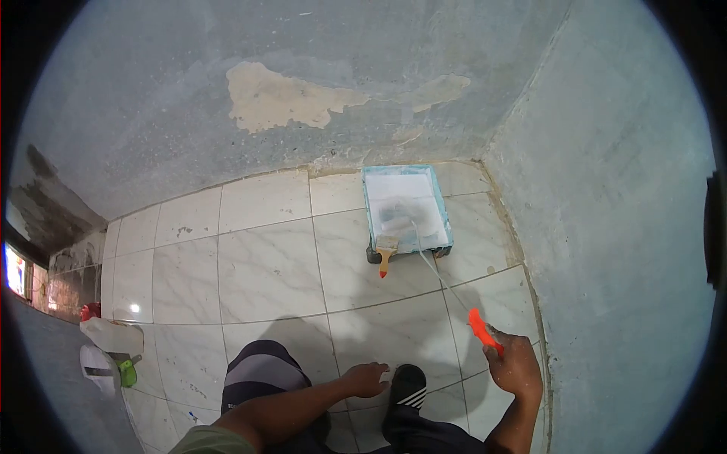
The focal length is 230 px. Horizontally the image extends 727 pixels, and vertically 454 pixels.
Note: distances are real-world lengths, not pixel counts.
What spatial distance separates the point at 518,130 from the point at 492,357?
87.4 centimetres

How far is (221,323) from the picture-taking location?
2.236ft

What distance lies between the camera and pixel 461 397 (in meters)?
0.615

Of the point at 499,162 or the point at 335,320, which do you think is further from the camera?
the point at 499,162

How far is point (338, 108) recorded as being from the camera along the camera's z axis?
695mm

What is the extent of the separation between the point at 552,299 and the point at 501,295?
24.5 cm

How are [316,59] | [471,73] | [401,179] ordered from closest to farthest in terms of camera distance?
[316,59]
[471,73]
[401,179]

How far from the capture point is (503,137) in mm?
848

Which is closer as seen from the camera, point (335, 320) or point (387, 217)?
point (335, 320)

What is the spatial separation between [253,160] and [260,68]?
0.418m

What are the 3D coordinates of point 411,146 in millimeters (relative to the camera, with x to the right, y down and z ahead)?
(193, -345, 921)

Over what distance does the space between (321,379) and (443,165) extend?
96.3 cm

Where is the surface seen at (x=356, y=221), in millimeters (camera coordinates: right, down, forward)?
(-33, -29, 849)

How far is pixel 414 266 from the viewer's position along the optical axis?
806mm

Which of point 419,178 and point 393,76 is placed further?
point 419,178

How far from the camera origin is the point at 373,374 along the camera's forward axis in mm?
463

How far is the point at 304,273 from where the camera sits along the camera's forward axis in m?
0.764

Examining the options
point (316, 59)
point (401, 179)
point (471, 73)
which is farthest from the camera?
point (401, 179)

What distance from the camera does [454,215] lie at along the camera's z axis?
0.875 m

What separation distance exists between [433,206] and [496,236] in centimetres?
31.3

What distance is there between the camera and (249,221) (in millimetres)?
826

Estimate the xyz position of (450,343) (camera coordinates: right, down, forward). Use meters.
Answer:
(0.292, 0.391, 0.698)

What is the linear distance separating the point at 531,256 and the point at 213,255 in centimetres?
128.5
